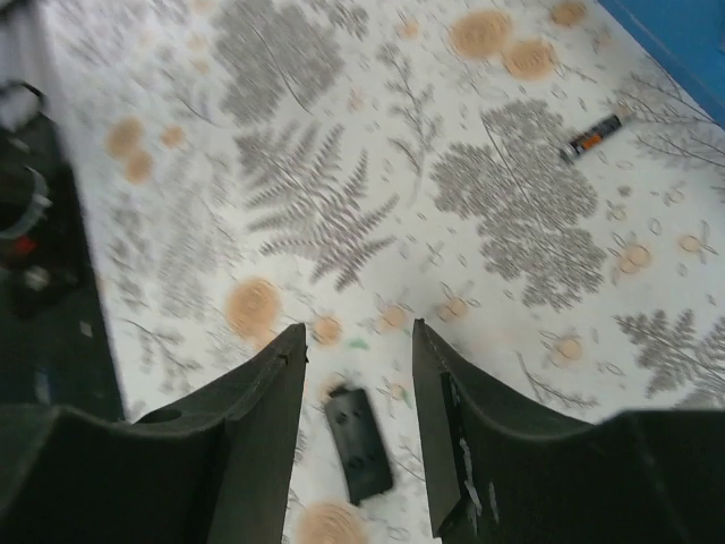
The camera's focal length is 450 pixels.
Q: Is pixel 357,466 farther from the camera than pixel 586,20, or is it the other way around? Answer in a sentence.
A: Out of pixel 357,466 and pixel 586,20, the one further from the camera is pixel 586,20.
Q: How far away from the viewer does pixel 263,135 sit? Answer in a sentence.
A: The z-distance from the camera to pixel 263,135 is 33.4 centimetres.
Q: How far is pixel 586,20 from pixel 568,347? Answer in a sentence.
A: A straight line from pixel 586,20 to pixel 568,347 would be 20.3 centimetres long.
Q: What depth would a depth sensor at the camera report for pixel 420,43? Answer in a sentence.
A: Pixel 420,43 appears at a camera distance of 31.0 centimetres.
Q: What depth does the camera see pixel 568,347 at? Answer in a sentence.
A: Pixel 568,347 appears at a camera distance of 22.6 centimetres.
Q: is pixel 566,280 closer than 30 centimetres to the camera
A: Yes.
